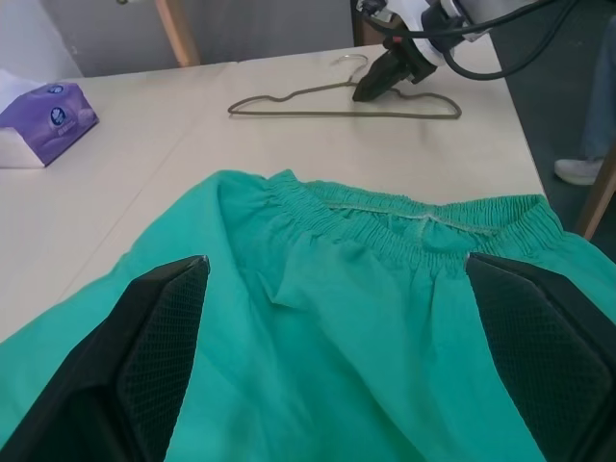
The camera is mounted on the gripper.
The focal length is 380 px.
The distance of the surface at 265,120 from the surface at 508,124 is about 261 mm.
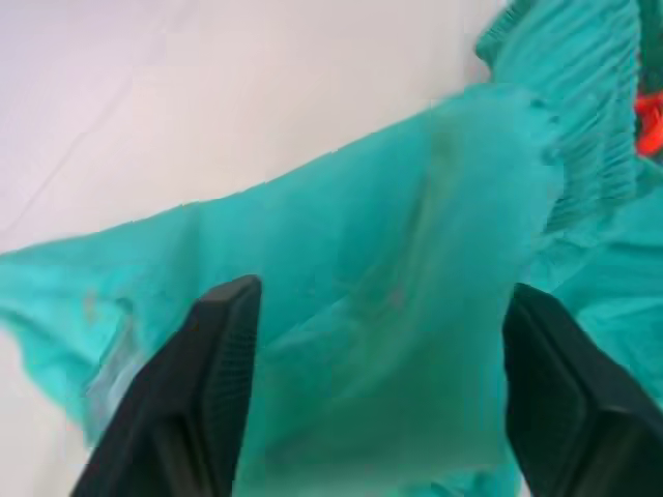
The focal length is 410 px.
The distance of the surface at 42,216 from the surface at 586,463 is about 244 mm.
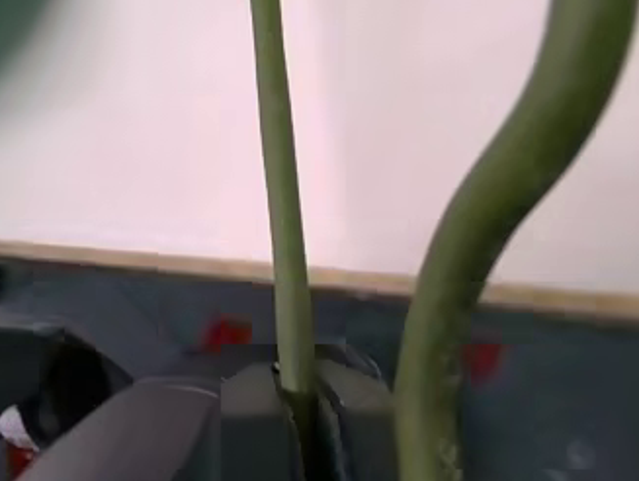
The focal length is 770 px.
The distance of the surface at 0,174 from the surface at 200,464 is about 108 mm.
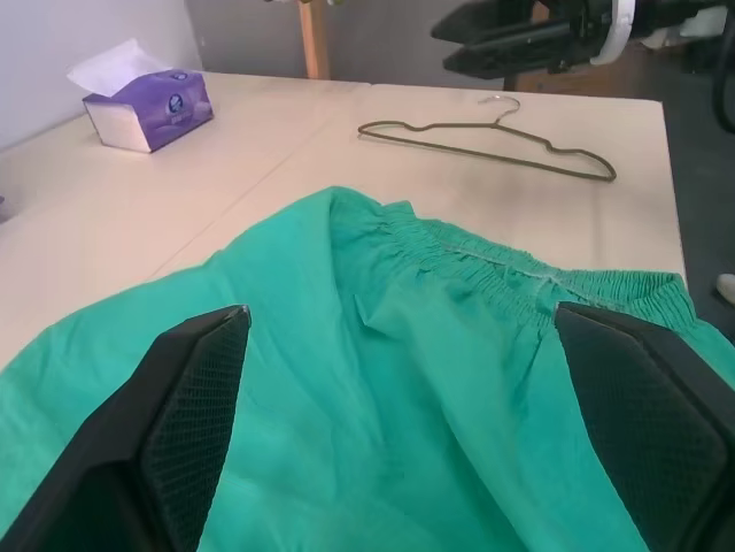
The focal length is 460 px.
The distance of the surface at 423,390 from the surface at 188,29 is about 820 mm.
